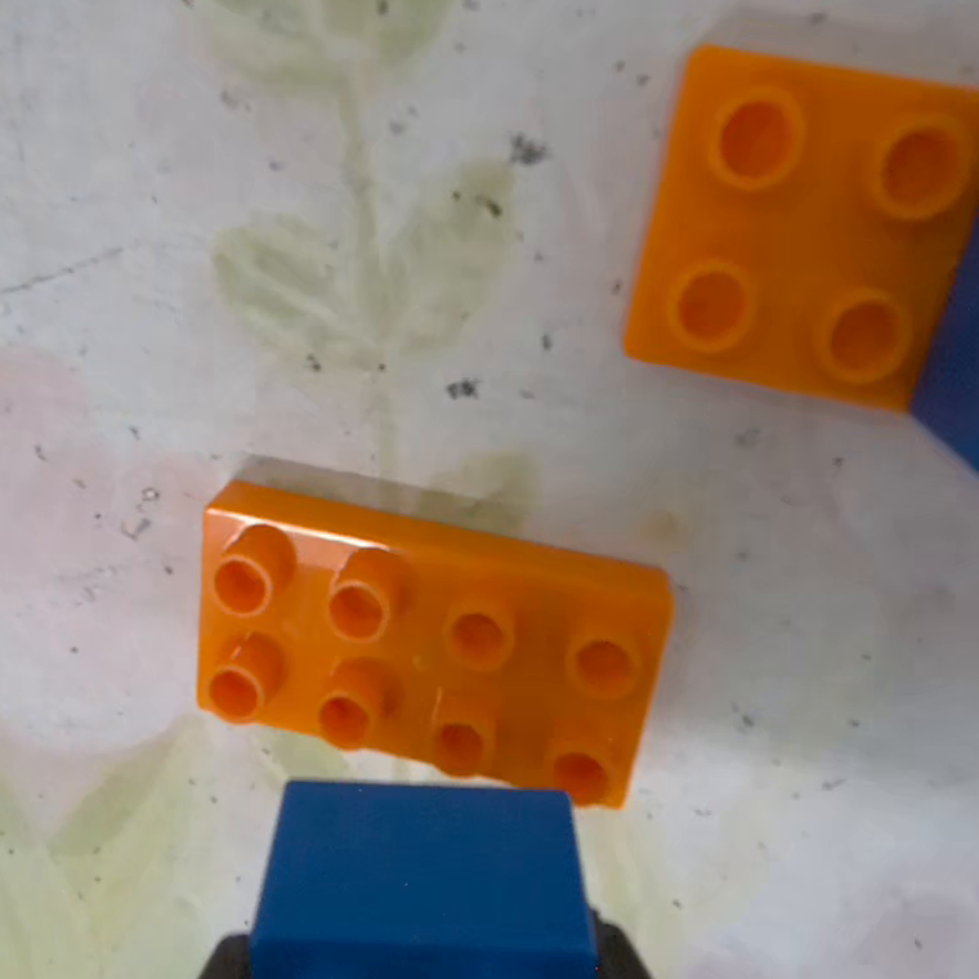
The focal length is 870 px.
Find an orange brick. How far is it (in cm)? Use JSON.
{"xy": [459, 648], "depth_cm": 11.4}
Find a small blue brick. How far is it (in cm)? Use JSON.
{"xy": [424, 960], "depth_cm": 8.0}
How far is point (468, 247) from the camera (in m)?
0.11
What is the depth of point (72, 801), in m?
0.15
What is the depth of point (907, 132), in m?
0.09
